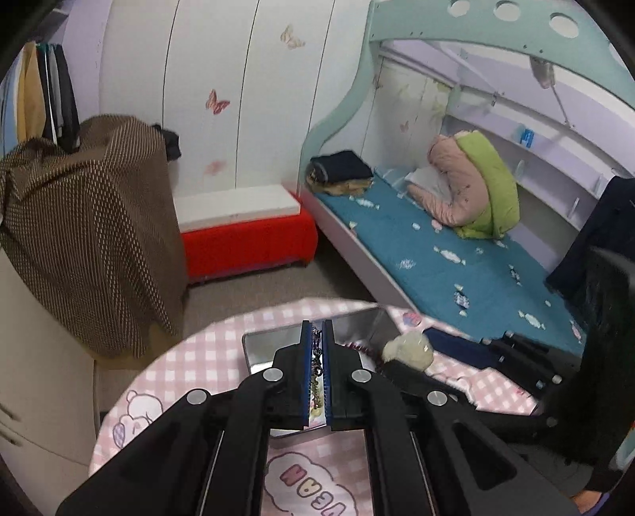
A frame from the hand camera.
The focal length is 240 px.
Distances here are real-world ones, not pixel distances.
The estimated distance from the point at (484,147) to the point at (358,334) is 146 centimetres.
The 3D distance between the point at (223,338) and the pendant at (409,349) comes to 21 centimetres.
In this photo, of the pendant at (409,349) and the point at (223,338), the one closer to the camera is the pendant at (409,349).
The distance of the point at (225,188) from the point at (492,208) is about 151 centimetres.
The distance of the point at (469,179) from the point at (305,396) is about 140 centimetres.
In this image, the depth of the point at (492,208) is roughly 108 centimetres.
